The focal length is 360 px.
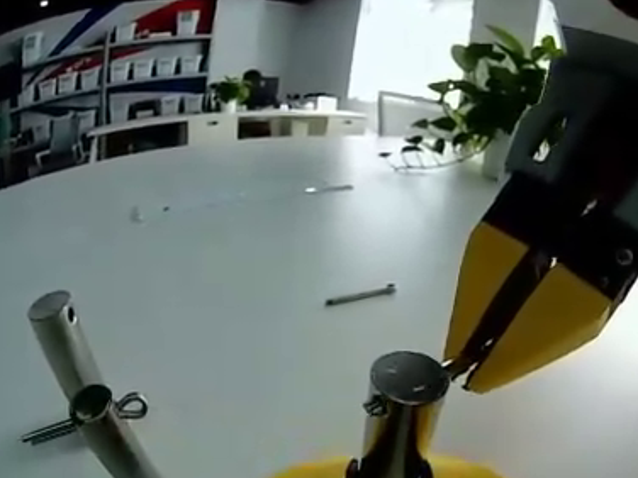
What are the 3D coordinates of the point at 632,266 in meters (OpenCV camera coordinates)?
(0.087, 0.004, 0.073)

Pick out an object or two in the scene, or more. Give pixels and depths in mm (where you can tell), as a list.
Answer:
- upright metal pin [399,414]: 77 mm
- loose cotter pin [360,295]: 240 mm
- bare metal pin [65,341]

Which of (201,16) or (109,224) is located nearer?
(109,224)

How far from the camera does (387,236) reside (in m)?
0.347

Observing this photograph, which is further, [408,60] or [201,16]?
[201,16]

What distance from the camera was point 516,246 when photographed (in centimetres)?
9.9

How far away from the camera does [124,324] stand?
20.2 cm

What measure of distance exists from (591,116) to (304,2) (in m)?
6.221

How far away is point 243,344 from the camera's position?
191mm

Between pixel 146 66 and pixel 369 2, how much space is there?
9.890 feet

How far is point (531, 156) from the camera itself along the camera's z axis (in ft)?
0.357

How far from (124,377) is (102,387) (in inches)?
4.10

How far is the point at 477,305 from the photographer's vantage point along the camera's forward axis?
0.329ft

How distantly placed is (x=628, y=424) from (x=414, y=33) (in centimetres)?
407.6

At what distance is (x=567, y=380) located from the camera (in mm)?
160

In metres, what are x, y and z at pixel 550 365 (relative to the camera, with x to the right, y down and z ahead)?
(0.138, 0.072, 0.173)

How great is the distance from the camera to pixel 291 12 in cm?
495.9

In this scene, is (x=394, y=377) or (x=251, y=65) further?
(x=251, y=65)
